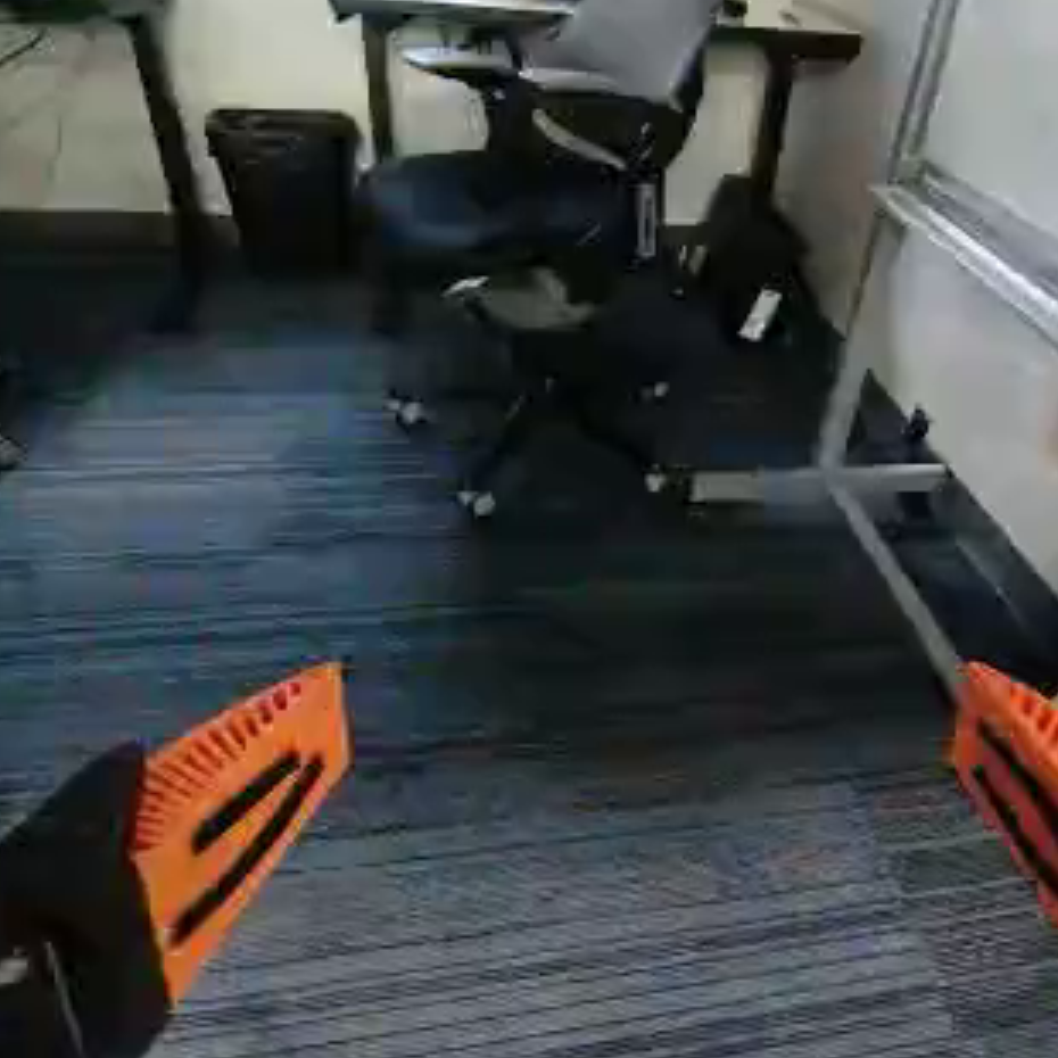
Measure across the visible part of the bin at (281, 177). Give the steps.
Physical span ~ 46.0 cm
Edges: (281, 110), (281, 278)
Span in pixels = 278 - 110 = 168 px
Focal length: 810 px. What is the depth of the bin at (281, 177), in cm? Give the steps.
Depth = focal length * physical span / span in pixels = 810 * 46.0 / 168 = 221.8 cm
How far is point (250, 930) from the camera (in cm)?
98.1
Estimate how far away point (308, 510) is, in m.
1.595
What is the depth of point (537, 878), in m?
1.065
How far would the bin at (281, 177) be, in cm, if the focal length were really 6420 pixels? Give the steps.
Depth = focal length * physical span / span in pixels = 6420 * 46.0 / 168 = 1757.9 cm
